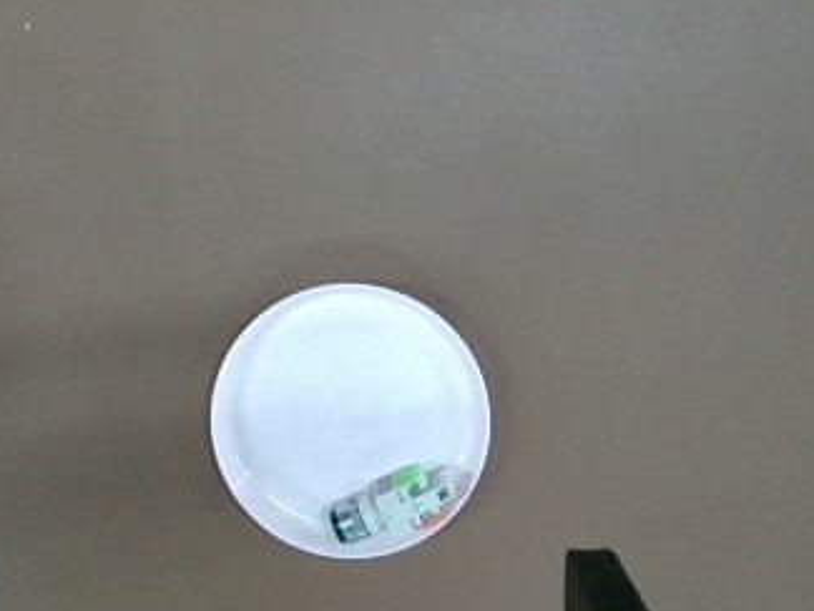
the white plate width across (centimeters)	18.5
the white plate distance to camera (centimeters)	65.1
